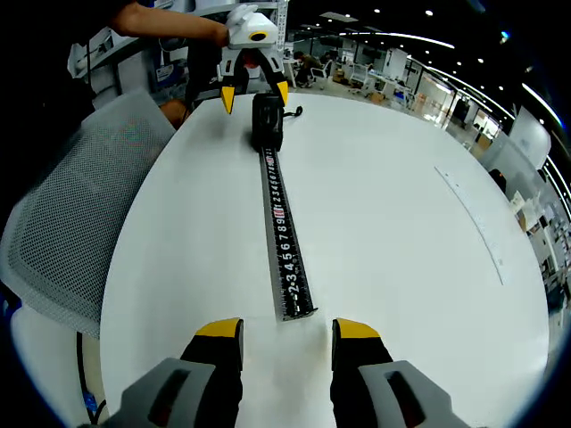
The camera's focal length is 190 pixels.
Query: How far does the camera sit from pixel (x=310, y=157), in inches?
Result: 10.5 inches.
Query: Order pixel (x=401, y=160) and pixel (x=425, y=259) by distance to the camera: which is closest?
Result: Pixel (x=425, y=259).
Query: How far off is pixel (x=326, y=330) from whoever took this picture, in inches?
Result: 5.2 inches.
